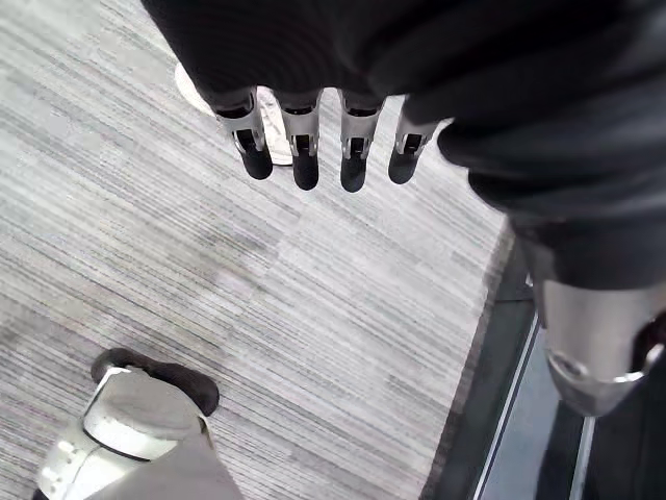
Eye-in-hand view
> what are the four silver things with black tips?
robot fingers
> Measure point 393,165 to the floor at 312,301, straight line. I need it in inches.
18 inches
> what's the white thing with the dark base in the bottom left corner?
a robot's foot and lower leg
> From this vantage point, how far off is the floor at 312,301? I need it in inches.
24 inches
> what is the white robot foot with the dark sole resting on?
it's resting on the grey streaked carpet.
